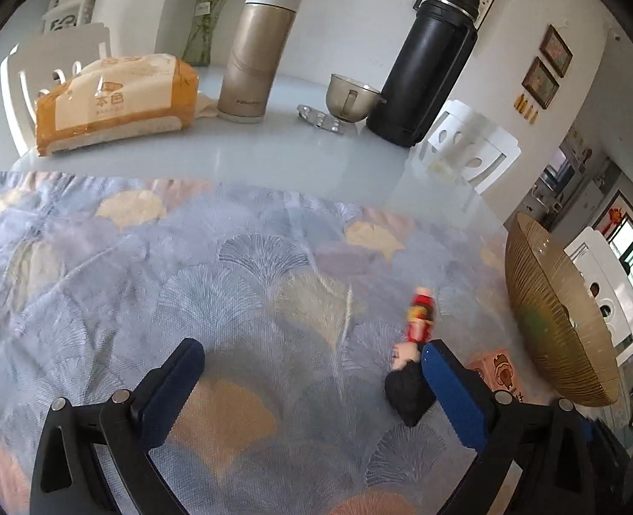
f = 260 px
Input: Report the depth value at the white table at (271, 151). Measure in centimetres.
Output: 27.0
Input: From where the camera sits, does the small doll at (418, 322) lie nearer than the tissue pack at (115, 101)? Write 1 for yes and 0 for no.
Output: 1
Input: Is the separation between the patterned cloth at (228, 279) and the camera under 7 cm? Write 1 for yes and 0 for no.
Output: 0
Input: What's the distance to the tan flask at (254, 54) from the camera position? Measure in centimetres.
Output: 24.5
